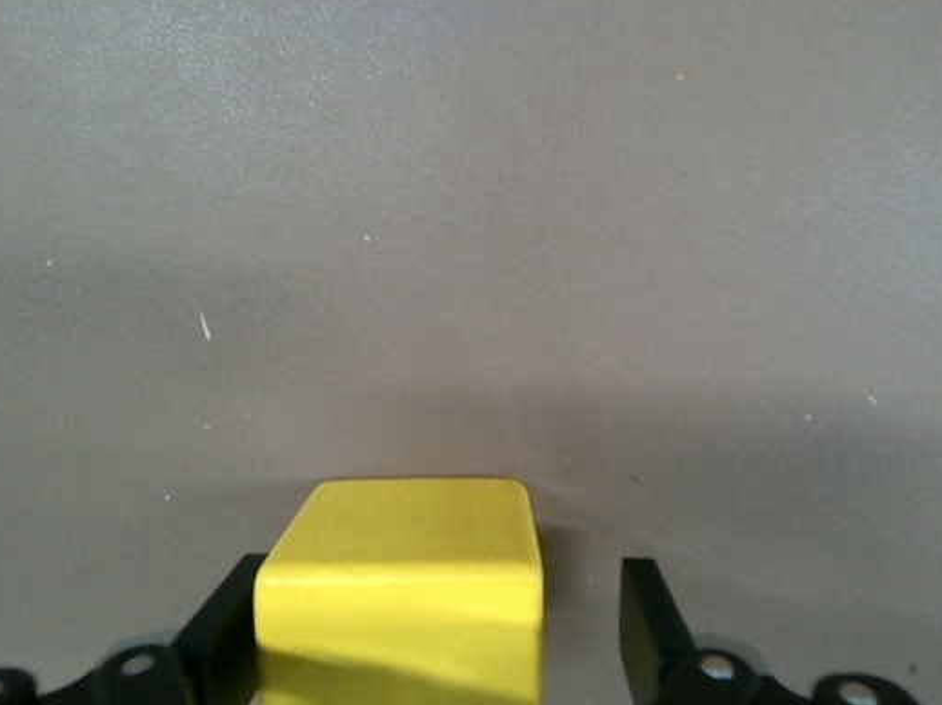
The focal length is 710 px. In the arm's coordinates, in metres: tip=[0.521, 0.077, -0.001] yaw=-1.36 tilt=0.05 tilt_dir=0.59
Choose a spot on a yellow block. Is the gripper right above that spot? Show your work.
Yellow block: pixel (406, 609)
Where the gripper would land: (456, 585)
Error right in the image ≈ -0.005 m
Error up in the image ≈ 0.015 m (as if seen from straight overhead; perspective puts the point's pixel below the landing spot)
Image right, in the arm's axes = (cos(yaw), sin(yaw)) = (cos(-1.36), sin(-1.36)) = (0.209, -0.978)
Image up, in the arm's axes = (-sin(yaw), cos(yaw)) = (0.978, 0.209)
Move = error right · image right + error up · image up = -0.005 · (0.209, -0.978) + 0.015 · (0.978, 0.209) = (0.014, 0.008) m
Goal = tip + move = (0.521, 0.077) + (0.014, 0.008) = (0.535, 0.085) m
Distance to move = √(0.014² + 0.008²) = 0.016 m
Lined up (within 0.02 m)? 0.016 < 0.02, so yes
